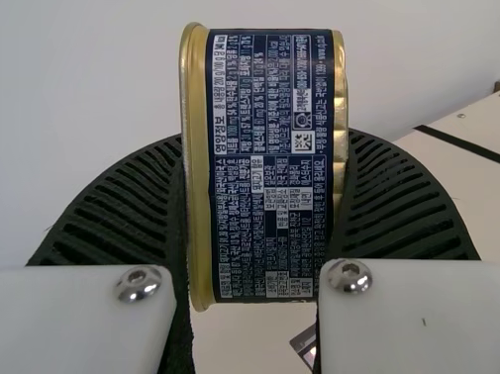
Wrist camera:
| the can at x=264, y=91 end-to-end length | 8 cm |
